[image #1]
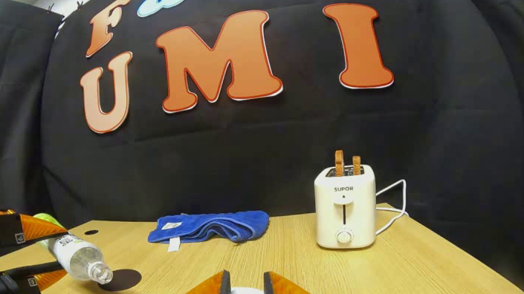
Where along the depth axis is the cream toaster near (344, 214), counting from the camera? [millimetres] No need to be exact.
393 mm
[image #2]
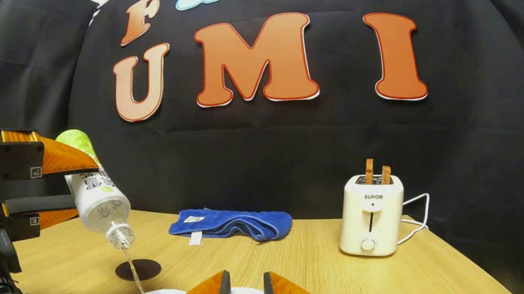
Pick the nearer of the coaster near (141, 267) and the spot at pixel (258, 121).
the coaster near (141, 267)
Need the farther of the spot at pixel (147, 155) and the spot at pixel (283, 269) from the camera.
the spot at pixel (147, 155)
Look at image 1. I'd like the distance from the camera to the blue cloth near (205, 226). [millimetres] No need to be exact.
573 mm
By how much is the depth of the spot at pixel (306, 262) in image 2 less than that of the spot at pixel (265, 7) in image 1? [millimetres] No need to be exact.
214 mm
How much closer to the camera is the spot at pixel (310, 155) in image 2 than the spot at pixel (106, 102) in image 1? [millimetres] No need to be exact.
110 mm
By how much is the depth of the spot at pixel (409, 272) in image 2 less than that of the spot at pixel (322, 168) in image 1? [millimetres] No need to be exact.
331 mm
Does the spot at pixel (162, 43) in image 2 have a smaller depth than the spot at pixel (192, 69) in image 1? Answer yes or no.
no
